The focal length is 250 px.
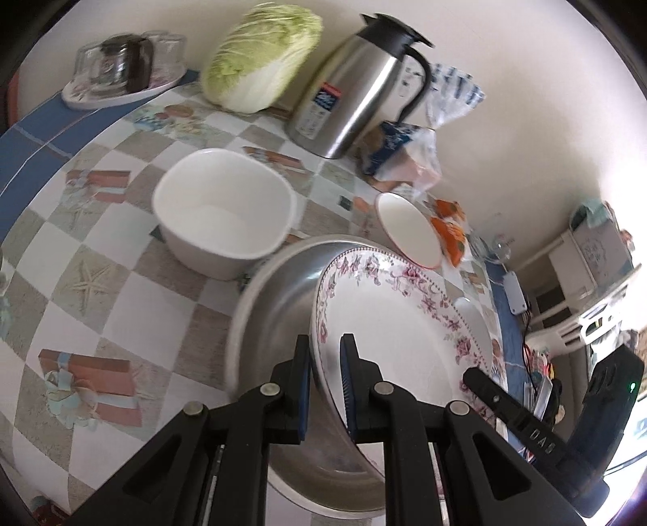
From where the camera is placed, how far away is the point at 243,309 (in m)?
0.14

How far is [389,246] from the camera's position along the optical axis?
257 mm

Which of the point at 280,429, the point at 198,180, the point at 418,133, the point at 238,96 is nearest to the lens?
the point at 280,429

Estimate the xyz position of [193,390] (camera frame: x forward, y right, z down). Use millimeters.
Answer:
(153, -95, 83)

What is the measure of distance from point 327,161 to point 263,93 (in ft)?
0.52

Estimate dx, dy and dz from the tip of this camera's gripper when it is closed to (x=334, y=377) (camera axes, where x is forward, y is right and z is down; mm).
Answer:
(-2, 7, 20)

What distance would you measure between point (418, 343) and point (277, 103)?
1.623ft

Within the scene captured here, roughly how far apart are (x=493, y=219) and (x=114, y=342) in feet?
2.29

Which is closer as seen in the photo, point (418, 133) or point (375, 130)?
point (418, 133)

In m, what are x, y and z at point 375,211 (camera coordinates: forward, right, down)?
(0.268, 0.059, -0.076)

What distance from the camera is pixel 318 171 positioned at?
1.169 feet

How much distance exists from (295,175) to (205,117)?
7.10 inches

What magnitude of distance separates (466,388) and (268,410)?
0.608ft

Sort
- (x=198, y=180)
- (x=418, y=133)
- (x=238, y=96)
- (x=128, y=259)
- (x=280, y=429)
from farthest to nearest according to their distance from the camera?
(x=418, y=133)
(x=238, y=96)
(x=198, y=180)
(x=128, y=259)
(x=280, y=429)

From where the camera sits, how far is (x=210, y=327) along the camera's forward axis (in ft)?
0.60

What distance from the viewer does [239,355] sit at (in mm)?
130

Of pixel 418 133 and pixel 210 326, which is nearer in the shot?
pixel 210 326

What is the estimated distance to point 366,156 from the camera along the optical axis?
0.41 m

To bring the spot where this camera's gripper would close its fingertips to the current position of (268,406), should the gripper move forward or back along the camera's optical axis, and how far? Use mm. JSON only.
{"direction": "back", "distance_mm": 61}

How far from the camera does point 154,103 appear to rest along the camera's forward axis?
0.25 meters

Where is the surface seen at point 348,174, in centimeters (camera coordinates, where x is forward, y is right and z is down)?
(39.4, 4.5, -17.6)

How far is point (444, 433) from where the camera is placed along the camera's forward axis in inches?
2.41

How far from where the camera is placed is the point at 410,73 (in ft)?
0.92

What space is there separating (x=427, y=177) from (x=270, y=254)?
337 mm

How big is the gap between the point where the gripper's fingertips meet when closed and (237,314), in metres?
0.05

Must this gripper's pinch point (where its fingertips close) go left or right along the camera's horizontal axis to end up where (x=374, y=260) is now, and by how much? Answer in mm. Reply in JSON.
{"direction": "right", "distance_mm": 41}
